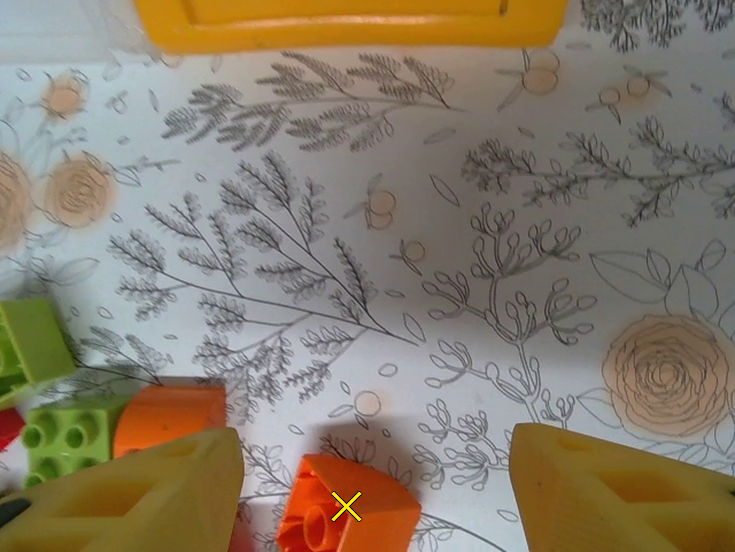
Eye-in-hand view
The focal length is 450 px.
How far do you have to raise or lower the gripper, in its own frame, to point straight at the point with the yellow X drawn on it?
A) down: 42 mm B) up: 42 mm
A)
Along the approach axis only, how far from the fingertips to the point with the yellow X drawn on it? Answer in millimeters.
18 mm
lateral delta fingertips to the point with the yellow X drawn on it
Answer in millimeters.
left: 8 mm
